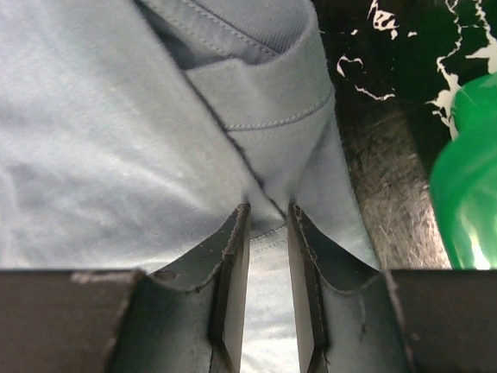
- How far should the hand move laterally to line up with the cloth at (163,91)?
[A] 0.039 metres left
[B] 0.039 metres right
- A
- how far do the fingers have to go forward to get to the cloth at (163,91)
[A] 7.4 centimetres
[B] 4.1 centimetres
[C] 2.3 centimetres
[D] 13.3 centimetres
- C
